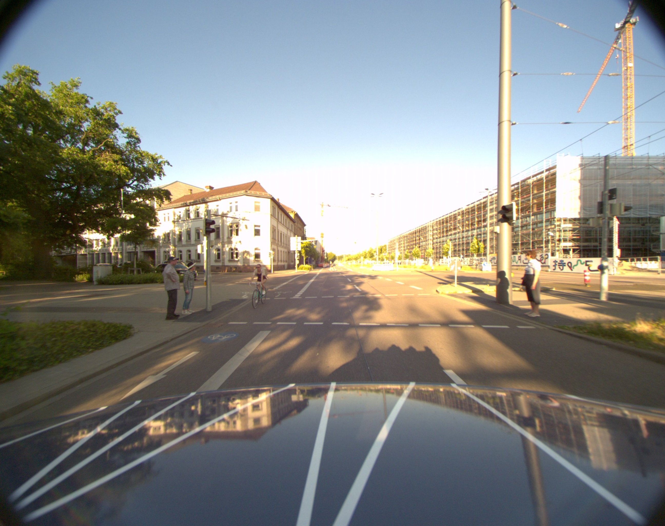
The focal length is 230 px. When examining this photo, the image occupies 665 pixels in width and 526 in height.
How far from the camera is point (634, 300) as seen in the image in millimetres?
8149

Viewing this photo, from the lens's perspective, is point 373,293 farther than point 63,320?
Yes

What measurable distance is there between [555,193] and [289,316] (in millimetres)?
65265

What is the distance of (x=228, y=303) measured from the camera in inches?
396

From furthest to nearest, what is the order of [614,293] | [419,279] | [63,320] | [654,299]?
[419,279], [614,293], [654,299], [63,320]

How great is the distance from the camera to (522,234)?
55.8 metres

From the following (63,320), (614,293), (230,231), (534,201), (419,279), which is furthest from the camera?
(534,201)

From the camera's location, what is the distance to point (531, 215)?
2101 inches

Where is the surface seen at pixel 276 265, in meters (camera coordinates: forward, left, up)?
(41.05, 10.15, 0.03)

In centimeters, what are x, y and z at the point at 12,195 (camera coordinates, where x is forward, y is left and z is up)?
(2228, 3068, 663)

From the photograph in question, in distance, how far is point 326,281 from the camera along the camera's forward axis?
19.2m

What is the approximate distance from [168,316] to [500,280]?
33.0ft

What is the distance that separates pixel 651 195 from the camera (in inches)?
1765

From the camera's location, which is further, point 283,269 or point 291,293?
point 283,269

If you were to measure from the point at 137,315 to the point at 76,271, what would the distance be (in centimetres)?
2645

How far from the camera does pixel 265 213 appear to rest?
122ft

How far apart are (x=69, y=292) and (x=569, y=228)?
7110cm

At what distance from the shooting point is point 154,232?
705 inches

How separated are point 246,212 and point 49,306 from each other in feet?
94.4

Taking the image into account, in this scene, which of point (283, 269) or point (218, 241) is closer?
point (218, 241)

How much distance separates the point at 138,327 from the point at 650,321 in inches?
502

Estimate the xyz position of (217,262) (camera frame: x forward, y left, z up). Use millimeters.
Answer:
(39100, 19456, 574)

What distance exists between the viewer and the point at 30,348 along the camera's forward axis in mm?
3467
